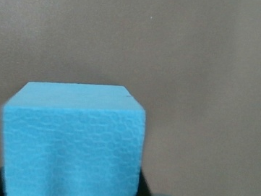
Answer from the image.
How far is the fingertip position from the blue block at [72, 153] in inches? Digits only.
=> 2.1
